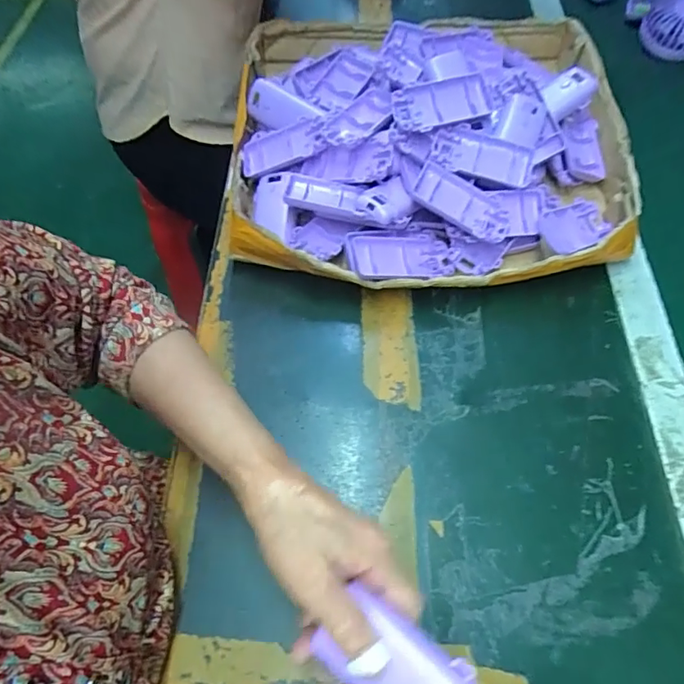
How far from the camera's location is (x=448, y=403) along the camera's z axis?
439mm

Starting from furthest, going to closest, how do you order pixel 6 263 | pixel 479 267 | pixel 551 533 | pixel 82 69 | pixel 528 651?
pixel 82 69 → pixel 479 267 → pixel 551 533 → pixel 528 651 → pixel 6 263

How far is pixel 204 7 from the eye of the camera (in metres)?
0.705

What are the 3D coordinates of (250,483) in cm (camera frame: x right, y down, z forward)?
(-5.3, 8.1, 29.3)

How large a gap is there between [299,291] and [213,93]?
1.538ft

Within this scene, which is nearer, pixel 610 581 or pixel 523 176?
pixel 610 581

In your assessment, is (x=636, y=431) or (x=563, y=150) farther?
(x=563, y=150)

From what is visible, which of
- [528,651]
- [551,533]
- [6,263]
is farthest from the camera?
[551,533]

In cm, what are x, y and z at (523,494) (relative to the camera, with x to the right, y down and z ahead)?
(14.3, 12.0, 40.0)

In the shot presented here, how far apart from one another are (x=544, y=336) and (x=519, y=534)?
184 mm

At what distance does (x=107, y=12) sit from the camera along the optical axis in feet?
2.413

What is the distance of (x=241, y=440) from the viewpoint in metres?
0.310

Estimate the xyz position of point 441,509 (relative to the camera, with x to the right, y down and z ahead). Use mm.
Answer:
(78, 131, 398)

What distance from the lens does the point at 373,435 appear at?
42.9 centimetres

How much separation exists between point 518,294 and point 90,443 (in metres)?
0.399

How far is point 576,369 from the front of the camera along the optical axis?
452mm

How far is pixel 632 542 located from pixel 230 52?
0.773 m

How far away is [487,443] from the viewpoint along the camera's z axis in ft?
1.381

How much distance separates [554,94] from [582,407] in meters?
0.341

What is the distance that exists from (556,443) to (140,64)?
0.800 metres

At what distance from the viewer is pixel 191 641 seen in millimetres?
358

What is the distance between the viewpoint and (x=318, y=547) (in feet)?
0.885

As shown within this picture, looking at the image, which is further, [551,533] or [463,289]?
[463,289]
